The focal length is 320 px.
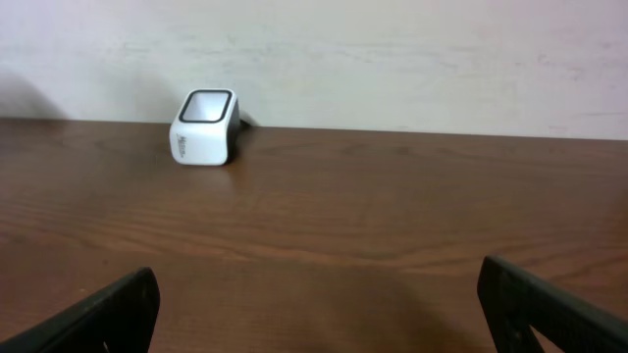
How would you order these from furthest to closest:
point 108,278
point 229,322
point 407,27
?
point 407,27, point 108,278, point 229,322

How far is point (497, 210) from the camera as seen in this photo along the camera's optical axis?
39.4 cm

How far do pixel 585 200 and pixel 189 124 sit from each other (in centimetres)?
55.3

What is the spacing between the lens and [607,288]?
0.292 m

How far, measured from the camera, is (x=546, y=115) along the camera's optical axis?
0.553m

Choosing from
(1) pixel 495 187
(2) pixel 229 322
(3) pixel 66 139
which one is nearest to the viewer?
(2) pixel 229 322

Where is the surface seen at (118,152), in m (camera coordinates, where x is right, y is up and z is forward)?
(-0.327, 0.039, 0.537)

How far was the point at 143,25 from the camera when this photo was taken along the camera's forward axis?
553 mm

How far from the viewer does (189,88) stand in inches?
23.71

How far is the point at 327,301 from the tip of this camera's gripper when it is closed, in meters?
0.204

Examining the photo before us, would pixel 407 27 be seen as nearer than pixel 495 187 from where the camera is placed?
No

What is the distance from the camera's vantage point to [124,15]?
1.801ft

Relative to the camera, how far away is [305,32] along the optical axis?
0.529 m

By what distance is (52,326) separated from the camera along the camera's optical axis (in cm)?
6.2

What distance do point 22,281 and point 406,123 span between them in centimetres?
57.3

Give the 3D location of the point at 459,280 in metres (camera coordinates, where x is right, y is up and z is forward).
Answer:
(0.141, -0.101, 0.301)

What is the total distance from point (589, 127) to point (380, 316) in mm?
558

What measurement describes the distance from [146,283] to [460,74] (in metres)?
0.573

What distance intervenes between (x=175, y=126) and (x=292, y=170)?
0.187 metres

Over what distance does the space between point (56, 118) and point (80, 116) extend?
6.0 cm

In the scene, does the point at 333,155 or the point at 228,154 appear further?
the point at 333,155

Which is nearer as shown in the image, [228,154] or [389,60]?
[228,154]

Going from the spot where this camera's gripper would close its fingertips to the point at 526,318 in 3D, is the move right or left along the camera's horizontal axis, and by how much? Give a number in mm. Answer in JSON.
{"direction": "right", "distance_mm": 52}

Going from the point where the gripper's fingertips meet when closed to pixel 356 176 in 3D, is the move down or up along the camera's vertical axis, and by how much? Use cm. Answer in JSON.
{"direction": "up", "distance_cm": 3.2}

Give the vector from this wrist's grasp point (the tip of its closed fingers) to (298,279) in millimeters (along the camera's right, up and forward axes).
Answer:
(-12, -65, 209)

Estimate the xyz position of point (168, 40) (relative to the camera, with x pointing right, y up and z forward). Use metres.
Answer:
(-0.254, 0.239, 0.562)

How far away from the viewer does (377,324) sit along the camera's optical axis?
26.4cm
